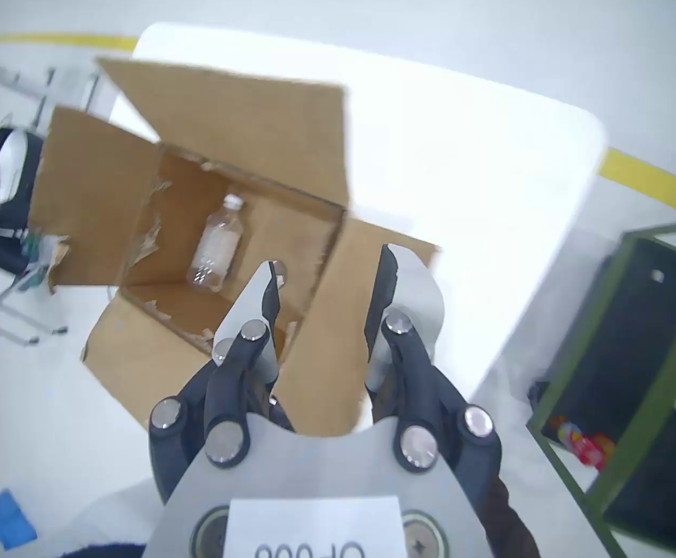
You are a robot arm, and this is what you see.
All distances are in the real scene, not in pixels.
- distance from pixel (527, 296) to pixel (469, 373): 5.5 inches
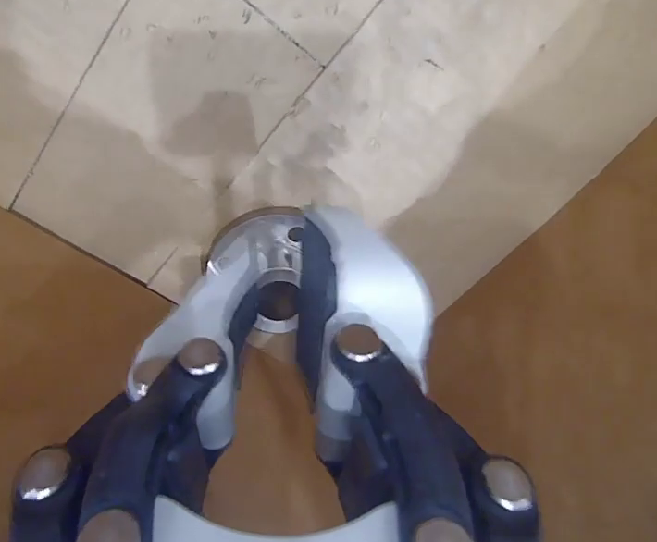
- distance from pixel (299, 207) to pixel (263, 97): 1.7 inches
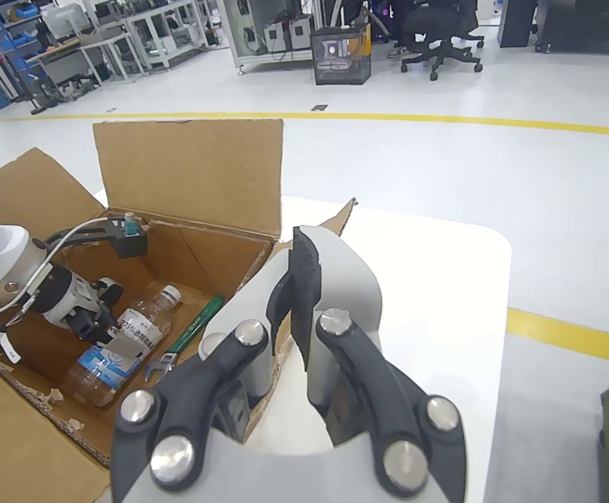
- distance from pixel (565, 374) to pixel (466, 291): 30.2 inches
